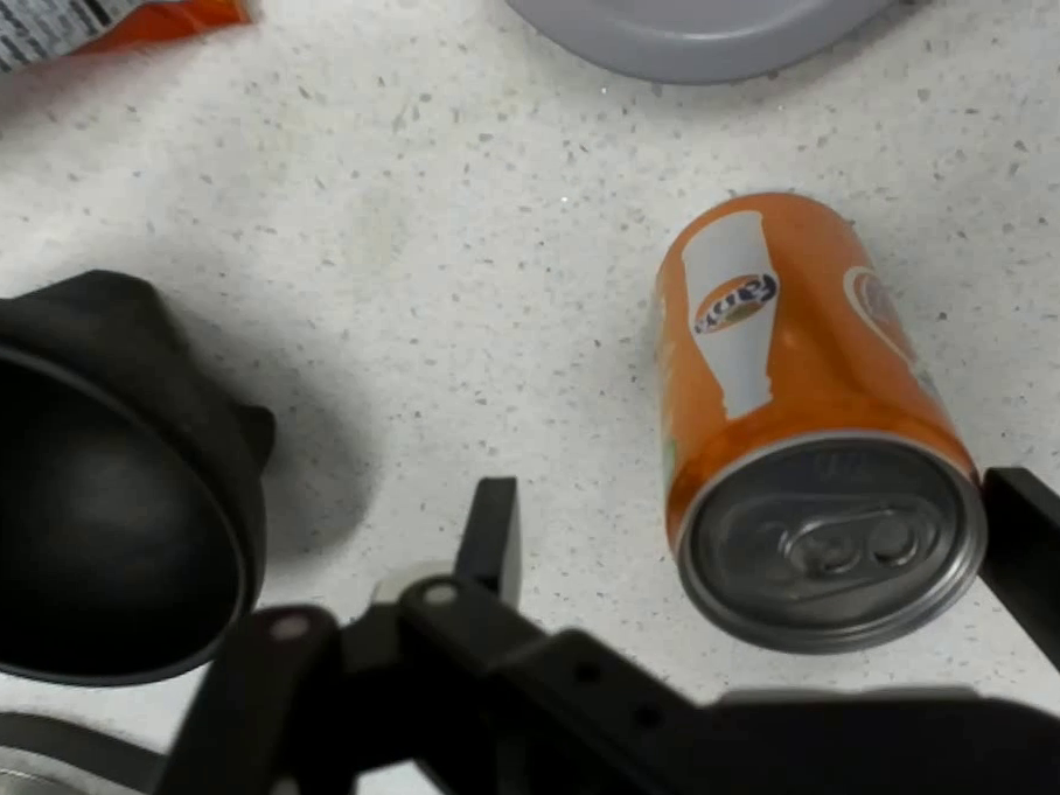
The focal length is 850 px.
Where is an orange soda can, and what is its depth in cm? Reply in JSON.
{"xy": [787, 339], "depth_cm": 15.8}
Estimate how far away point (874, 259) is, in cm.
23.0
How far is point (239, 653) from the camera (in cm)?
10.0
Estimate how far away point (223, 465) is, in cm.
21.0
